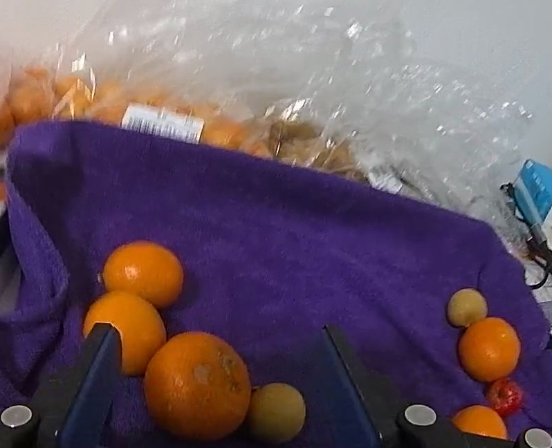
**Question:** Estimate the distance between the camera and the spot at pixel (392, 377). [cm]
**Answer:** 20.6 centimeters.

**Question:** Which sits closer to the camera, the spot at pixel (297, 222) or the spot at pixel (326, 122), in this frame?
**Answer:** The spot at pixel (297, 222).

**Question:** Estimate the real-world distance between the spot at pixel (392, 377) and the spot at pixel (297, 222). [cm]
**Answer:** 11.9 centimeters.

